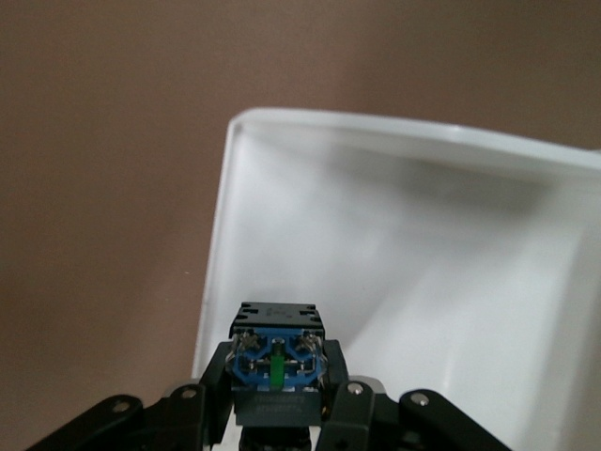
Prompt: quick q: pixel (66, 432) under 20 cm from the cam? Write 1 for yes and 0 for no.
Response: 1

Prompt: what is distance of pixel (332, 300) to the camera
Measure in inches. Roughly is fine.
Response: 10 in

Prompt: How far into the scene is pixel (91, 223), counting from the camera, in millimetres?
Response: 356 mm

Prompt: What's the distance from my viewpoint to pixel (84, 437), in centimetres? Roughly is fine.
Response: 9 cm

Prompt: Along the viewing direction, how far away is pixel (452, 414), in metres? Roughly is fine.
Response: 0.10 m

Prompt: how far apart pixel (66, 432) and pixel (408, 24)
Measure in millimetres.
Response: 401 mm

